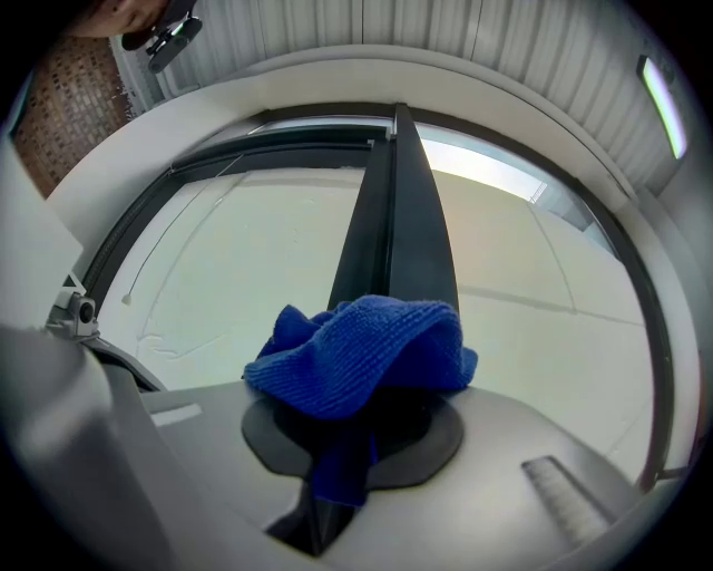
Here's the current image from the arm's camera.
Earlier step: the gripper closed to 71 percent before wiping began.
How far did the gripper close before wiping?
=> It closed to 71 percent.
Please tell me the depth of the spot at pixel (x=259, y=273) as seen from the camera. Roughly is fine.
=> Approximately 25 centimeters.
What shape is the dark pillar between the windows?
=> Tall and tapered, narrower at the top
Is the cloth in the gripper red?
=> No, the cloth is blue.
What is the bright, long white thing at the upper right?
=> It looks like a ceiling light.
